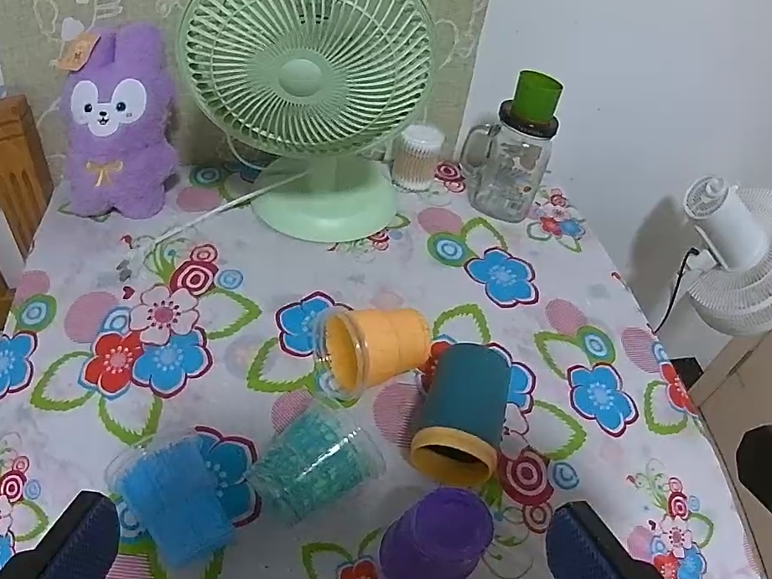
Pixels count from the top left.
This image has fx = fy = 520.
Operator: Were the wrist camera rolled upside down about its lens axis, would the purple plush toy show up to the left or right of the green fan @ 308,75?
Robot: right
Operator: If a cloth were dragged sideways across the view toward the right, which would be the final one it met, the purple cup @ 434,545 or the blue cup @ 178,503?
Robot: the purple cup
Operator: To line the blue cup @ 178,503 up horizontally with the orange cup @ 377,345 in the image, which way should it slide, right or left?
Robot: right
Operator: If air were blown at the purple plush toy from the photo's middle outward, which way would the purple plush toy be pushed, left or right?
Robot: left
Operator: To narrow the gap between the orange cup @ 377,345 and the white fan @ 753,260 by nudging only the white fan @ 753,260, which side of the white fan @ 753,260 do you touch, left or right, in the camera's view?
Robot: right
